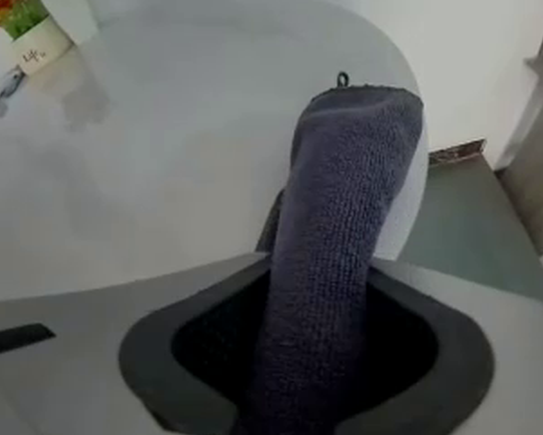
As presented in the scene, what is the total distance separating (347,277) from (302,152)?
50mm

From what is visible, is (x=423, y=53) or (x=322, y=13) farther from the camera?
(x=423, y=53)

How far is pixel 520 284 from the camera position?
64.1cm

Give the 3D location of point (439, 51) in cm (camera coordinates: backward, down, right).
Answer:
(-46.6, -35.8, 38.5)

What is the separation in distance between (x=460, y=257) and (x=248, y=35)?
0.823 metres

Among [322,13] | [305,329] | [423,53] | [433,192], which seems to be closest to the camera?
[305,329]

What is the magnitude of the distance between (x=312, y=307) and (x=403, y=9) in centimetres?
57.5

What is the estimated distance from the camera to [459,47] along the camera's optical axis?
45.1cm

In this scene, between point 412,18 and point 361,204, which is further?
point 412,18

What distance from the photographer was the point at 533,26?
1.200ft

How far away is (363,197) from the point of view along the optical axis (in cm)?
9.3

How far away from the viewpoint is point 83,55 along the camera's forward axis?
36.5 centimetres

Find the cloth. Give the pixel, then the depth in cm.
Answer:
(336, 208), 9.3 cm

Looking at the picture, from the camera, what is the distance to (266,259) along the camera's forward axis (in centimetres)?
10.6

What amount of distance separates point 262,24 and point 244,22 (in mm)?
29

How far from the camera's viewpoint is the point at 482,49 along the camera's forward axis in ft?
1.470

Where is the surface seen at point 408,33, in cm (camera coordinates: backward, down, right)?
(-43.4, -37.3, 28.8)

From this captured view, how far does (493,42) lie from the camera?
42.6 centimetres
